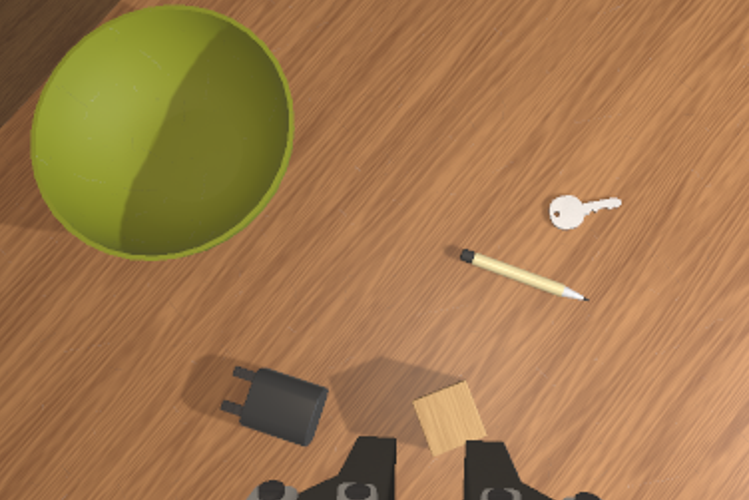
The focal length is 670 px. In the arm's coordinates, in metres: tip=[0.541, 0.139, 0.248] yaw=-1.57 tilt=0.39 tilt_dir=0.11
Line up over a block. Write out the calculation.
Block: at (449, 417)
Where the gripper would land: (452, 412)
Offset right in the image ≈ -0.002 m
Offset up in the image ≈ -0.003 m
Image right, in the arm's axes = (cos(yaw), sin(yaw)) = (cos(-1.57), sin(-1.57)) = (0.001, -1.000)
Image up, in the arm's axes = (-sin(yaw), cos(yaw)) = (1.000, 0.001)
Move = offset right × image right + offset up × image up = -0.002 × (0.001, -1.000) + (-0.003) × (1.000, 0.001) = (-0.003, 0.002) m
Target = tip + move = (0.541, 0.139) + (-0.003, 0.002) = (0.538, 0.141) m
Length of the move = √((-0.003)² + 0.002²) = 0.004 m
Lined up before moving (within 0.02 m)? 0.004 < 0.02, so yes
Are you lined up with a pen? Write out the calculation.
Pen: at (518, 275)
Where the gripper would land: (452, 412)
Offset right in the image ≈ 0.040 m
Offset up in the image ≈ 0.085 m
Image right, in the arm's axes = (cos(yaw), sin(yaw)) = (cos(-1.57), sin(-1.57)) = (0.001, -1.000)
Image up, in the arm's axes = (-sin(yaw), cos(yaw)) = (1.000, 0.001)
Move = offset right × image right + offset up × image up = 0.040 × (0.001, -1.000) + 0.085 × (1.000, 0.001) = (0.085, -0.040) m
Target = tip + move = (0.541, 0.139) + (0.085, -0.040) = (0.626, 0.099) m
Length of the move = √(0.085² + (-0.040)²) = 0.094 m
Lined up (within 0.02 m)? 0.094 ≥ 0.02, so no
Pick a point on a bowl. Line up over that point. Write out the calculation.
Bowl: at (162, 132)
Where the gripper would land: (452, 412)
Offset right in the image ≈ -0.208 m
Offset up in the image ≈ 0.179 m
Image right, in the arm's axes = (cos(yaw), sin(yaw)) = (cos(-1.57), sin(-1.57)) = (0.001, -1.000)
Image up, in the arm's axes = (-sin(yaw), cos(yaw)) = (1.000, 0.001)
Move = offset right × image right + offset up × image up = -0.208 × (0.001, -1.000) + 0.179 × (1.000, 0.001) = (0.179, 0.208) m
Target = tip + move = (0.541, 0.139) + (0.179, 0.208) = (0.720, 0.347) m
Length of the move = √(0.179² + 0.208²) = 0.274 m
Lined up before moving (within 0.02 m)? 0.274 ≥ 0.02, so no
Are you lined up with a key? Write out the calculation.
Key: at (576, 210)
Where the gripper would land: (452, 412)
Offset right in the image ≈ 0.077 m
Offset up in the image ≈ 0.131 m
Image right, in the arm's axes = (cos(yaw), sin(yaw)) = (cos(-1.57), sin(-1.57)) = (0.001, -1.000)
Image up, in the arm's axes = (-sin(yaw), cos(yaw)) = (1.000, 0.001)
Move = offset right × image right + offset up × image up = 0.077 × (0.001, -1.000) + 0.131 × (1.000, 0.001) = (0.131, -0.077) m
Target = tip + move = (0.541, 0.139) + (0.131, -0.077) = (0.672, 0.062) m
Length of the move = √(0.131² + (-0.077)²) = 0.152 m
Lined up (within 0.02 m)? 0.152 ≥ 0.02, so no
